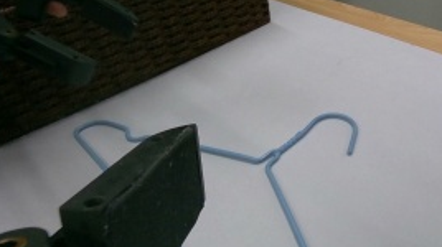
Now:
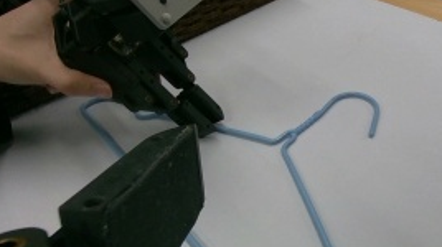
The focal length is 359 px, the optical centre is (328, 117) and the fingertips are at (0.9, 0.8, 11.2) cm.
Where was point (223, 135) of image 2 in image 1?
[209, 155]
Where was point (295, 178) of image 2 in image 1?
[278, 194]
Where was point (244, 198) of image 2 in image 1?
[230, 214]
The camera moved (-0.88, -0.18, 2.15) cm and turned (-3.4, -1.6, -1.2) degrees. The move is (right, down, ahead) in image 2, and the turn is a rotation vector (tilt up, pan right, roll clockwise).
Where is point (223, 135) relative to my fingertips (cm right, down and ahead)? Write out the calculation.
Same point in image 1: (209, 155)
Lens distortion: small
Without the rotation = (209, 155) rotated by (3.4, 1.6, 1.2) degrees = (220, 131)
Disparity in y = 131 - 135 = -4 px, too small to triangulate
Estimated depth ≈ 31.4 cm
Right of the camera = (x - centre x) * depth / focal length = (223 - 328) * 31.4 / 359 = -9.2 cm
Down from the camera = (y - centre y) * depth / focal length = (135 - 117) * 31.4 / 359 = 1.6 cm
Offset = (right, down, depth) - fingertips = (-9.2, 1.6, 31.4) - (0.9, 0.8, 11.2) = (-10.1, 0.8, 20.2) cm
Between the fingers? no
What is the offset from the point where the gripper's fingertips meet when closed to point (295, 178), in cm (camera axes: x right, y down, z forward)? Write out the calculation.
Same point in image 1: (278, 194)
Lens distortion: small
Without the rotation = (278, 194) rotated by (3.4, 1.6, 1.2) degrees = (287, 171)
Disparity in x = 287 - 295 = -8 px, too small to triangulate
Estimated depth ≈ 27.3 cm
Right of the camera = (x - centre x) * depth / focal length = (295 - 328) * 27.3 / 359 = -2.5 cm
Down from the camera = (y - centre y) * depth / focal length = (178 - 117) * 27.3 / 359 = 4.6 cm
Offset = (right, down, depth) - fingertips = (-2.5, 4.6, 27.3) - (0.9, 0.8, 11.2) = (-3.4, 3.8, 16.1) cm
Between the fingers? no
